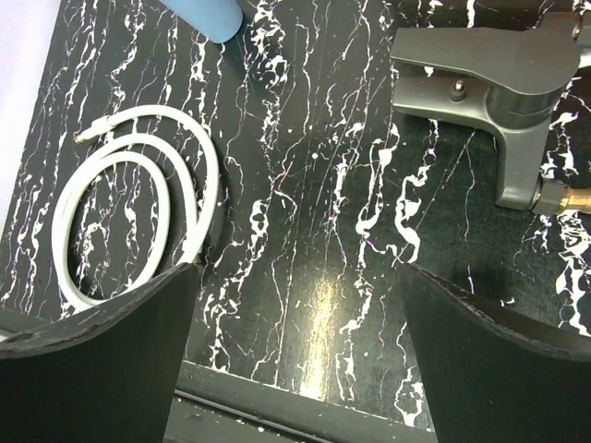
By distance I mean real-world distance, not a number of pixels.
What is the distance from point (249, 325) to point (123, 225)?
256mm

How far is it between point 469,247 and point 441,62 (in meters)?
0.16

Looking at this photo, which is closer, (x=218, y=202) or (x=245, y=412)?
(x=245, y=412)

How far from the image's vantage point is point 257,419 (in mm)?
385

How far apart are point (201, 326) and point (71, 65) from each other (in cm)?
56.0

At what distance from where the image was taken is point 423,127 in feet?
1.20

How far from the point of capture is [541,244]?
305 mm

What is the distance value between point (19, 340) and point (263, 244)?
1.122ft

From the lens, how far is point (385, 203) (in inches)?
14.49

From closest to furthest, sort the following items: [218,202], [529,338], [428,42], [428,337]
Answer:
1. [529,338]
2. [428,337]
3. [428,42]
4. [218,202]

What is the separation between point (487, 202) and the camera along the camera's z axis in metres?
0.33

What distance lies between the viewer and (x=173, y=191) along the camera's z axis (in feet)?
1.62

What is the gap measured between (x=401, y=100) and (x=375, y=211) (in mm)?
110

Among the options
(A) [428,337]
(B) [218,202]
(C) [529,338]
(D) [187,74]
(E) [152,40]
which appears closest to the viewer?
(C) [529,338]

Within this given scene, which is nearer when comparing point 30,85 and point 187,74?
point 187,74

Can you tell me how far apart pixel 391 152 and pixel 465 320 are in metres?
0.30

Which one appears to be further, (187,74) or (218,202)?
(187,74)

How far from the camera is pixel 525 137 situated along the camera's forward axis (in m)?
0.29

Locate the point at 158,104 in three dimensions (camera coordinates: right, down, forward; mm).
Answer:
(-211, -181, 539)

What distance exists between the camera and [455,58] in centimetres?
25.8

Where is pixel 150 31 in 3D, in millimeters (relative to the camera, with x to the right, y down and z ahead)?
(-241, -313, 579)

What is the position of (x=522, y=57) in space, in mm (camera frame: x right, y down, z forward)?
(154, -116, 246)

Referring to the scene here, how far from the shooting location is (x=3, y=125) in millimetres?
662
